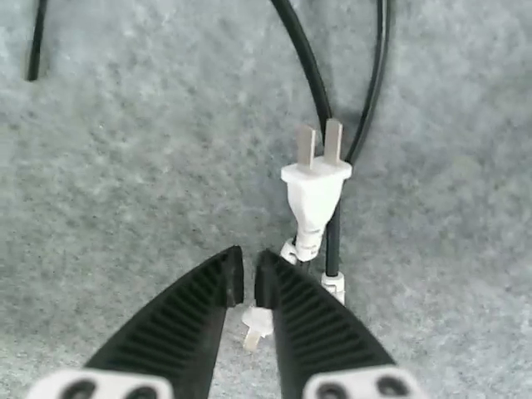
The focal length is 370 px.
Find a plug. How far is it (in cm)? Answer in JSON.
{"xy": [314, 179], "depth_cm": 12.9}
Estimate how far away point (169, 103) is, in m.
0.14
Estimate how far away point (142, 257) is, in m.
0.17
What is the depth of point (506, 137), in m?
0.14
